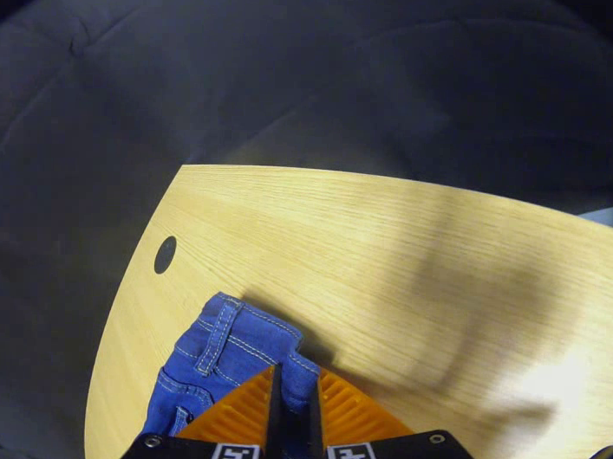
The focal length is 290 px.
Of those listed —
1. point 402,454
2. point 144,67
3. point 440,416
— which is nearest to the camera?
point 402,454

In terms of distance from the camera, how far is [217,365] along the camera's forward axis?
13.9 centimetres

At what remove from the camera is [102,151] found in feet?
1.09

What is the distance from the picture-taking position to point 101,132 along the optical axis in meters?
0.32

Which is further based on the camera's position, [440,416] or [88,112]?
[88,112]

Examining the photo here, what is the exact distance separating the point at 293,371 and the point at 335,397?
2.8 centimetres

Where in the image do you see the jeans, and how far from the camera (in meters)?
(230, 344), 0.144 meters

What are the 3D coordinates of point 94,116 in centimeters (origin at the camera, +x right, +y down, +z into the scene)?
(-31.1, -20.6, 29.4)

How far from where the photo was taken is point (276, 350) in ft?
0.43

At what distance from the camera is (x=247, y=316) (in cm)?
14.8

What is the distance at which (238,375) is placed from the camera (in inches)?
5.23

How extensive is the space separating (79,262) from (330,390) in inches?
17.72

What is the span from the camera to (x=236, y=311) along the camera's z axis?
152 mm

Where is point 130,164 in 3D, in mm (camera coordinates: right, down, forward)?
(-283, -127, 378)

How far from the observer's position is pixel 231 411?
0.08 m

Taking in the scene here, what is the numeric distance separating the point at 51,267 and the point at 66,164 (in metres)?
0.18

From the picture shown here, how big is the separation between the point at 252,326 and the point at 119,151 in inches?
15.60

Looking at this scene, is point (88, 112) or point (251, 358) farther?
point (88, 112)
